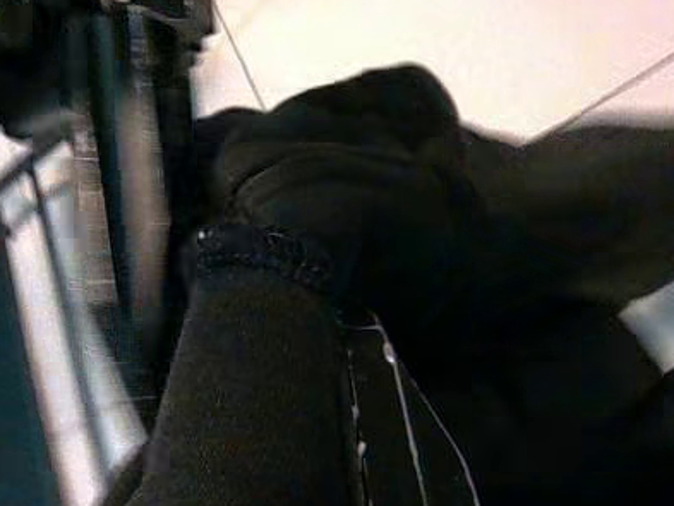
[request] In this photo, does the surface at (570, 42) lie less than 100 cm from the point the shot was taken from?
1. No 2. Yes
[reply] 2.
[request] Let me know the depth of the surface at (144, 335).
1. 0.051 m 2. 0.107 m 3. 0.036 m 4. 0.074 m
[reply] 2.
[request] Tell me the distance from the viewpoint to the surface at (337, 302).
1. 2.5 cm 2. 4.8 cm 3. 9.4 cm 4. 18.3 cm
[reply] 3.
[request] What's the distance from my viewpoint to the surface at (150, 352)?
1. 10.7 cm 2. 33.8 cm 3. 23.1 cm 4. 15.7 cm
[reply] 1.
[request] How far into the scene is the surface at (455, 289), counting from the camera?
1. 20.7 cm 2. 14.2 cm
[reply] 2.
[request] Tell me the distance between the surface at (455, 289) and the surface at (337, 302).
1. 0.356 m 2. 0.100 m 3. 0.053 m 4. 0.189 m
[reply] 3.
